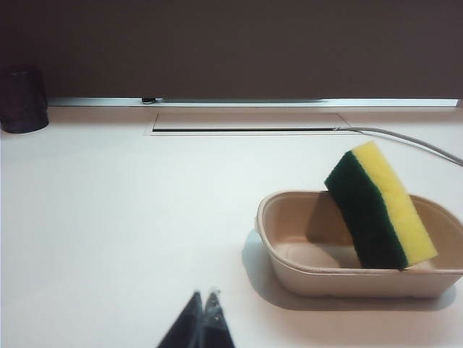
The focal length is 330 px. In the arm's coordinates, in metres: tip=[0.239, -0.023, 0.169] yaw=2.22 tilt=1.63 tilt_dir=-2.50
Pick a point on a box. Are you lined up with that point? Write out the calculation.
Box: at (289, 251)
Where the gripper would land if it went straight down: below the picture
Offset right in the picture ≈ 0.066 m
Offset up in the picture ≈ 0.196 m
Picture right, in the arm's axes = (cos(yaw), sin(yaw)) = (cos(2.22), sin(2.22)) = (-0.605, 0.797)
Picture up, in the arm's axes = (-sin(yaw), cos(yaw)) = (-0.797, -0.605)
Move = offset right × picture right + offset up × picture up = 0.066 × (-0.605, 0.797) + 0.196 × (-0.797, -0.605) = (-0.196, -0.066) m
New position = tip + move = (0.239, -0.023) + (-0.196, -0.066) = (0.043, -0.089) m
Distance to move = √((-0.196)² + (-0.066)²) = 0.207 m
Lined up (within 0.02 m)? 0.207 ≥ 0.02, so no
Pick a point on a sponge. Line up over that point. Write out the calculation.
Sponge: at (366, 211)
Where the gripper would land if it went straight down: below the picture
Offset right in the picture ≈ 0.121 m
Offset up in the picture ≈ 0.169 m
Picture right, in the arm's axes = (cos(yaw), sin(yaw)) = (cos(2.22), sin(2.22)) = (-0.605, 0.797)
Picture up, in the arm's axes = (-sin(yaw), cos(yaw)) = (-0.797, -0.605)
Move = offset right × picture right + offset up × picture up = 0.121 × (-0.605, 0.797) + 0.169 × (-0.797, -0.605) = (-0.208, -0.006) m
New position = tip + move = (0.239, -0.023) + (-0.208, -0.006) = (0.031, -0.029) m
Distance to move = √((-0.208)² + (-0.006)²) = 0.208 m
Lined up before moving (within 0.02 m)? 0.208 ≥ 0.02, so no
